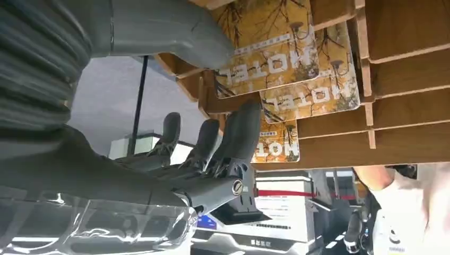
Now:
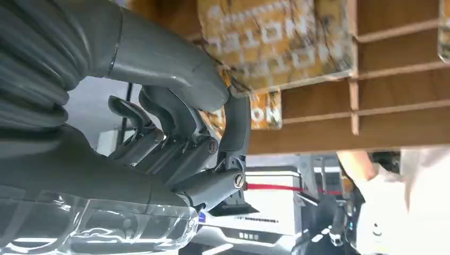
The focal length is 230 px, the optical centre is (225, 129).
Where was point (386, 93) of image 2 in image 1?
[403, 110]
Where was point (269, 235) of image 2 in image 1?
[281, 241]
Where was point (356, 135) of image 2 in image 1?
[373, 149]
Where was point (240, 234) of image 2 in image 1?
[252, 240]
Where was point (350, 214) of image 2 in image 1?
[365, 220]
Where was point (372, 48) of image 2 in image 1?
[386, 67]
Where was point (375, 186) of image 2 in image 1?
[391, 193]
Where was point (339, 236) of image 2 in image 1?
[354, 244]
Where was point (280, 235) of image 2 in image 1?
[293, 242]
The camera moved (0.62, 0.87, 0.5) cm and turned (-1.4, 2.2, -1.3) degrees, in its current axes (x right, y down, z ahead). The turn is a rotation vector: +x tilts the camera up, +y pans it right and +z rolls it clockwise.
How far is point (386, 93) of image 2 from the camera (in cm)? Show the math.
Same point in image 1: (403, 110)
Lens distortion: small
Corrected for the turn = (403, 110) rotated by (1.4, -2.2, 1.3) degrees = (390, 109)
Disparity in y = 109 - 93 = 16 px
Pixels from centre = 109 - 129 = -20 px
Depth = (focal length * move down - pixels from centre * move ahead) / disparity = (230 * 0.87 - (-20) * 0.5) / 16 = (200.1 - (-10)) / 16 = 210.1 / 16 = 13.1 cm
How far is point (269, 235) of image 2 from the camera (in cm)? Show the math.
Same point in image 1: (281, 241)
Lens distortion: small
Corrected for the turn = (281, 241) rotated by (1.4, -2.2, 1.3) degrees = (269, 234)
Disparity in y = 234 - 235 = -1 px, too small to triangulate
Depth ~ 518.5 cm
